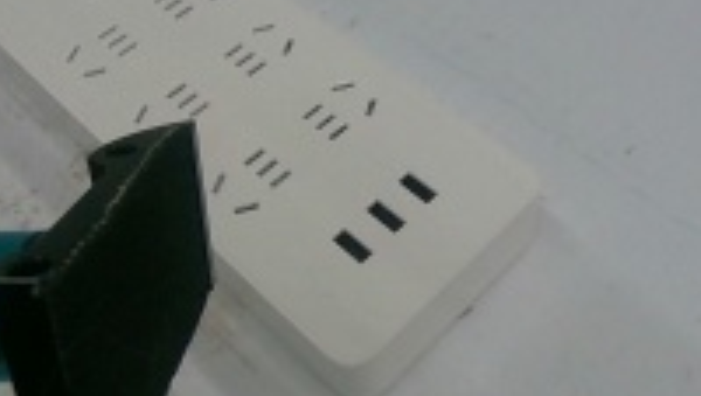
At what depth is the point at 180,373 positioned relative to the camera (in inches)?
9.43

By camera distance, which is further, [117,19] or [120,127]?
[117,19]

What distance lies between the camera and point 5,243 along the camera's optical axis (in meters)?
0.088

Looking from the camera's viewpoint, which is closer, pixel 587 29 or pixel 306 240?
pixel 306 240

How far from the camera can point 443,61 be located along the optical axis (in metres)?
0.301

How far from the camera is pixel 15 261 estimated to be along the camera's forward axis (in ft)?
0.258

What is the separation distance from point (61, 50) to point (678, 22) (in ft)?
0.781

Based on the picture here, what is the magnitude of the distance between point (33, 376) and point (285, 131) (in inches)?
7.05

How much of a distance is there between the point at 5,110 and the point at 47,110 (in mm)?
17

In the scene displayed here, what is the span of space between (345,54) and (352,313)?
3.91 inches

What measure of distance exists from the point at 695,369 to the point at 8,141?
10.08 inches

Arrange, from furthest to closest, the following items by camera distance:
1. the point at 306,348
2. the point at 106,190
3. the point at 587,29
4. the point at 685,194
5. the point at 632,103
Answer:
the point at 587,29 > the point at 632,103 > the point at 685,194 > the point at 306,348 > the point at 106,190

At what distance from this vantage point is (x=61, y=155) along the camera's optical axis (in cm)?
29.4

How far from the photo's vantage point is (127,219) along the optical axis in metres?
0.091

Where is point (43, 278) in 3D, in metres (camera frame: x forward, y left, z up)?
(0.075, 0.029, -0.008)

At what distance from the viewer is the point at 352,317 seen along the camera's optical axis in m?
0.212

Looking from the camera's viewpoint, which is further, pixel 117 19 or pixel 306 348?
pixel 117 19

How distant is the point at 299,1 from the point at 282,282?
0.499ft

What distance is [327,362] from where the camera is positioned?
0.210 meters

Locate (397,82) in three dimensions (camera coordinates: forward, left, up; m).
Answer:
(0.258, -0.017, 0.039)

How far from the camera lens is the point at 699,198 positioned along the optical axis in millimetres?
254

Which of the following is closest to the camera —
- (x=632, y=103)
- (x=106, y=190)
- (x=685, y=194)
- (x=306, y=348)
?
(x=106, y=190)

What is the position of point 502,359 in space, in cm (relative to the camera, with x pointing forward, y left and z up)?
(23.0, -4.7, -4.9)
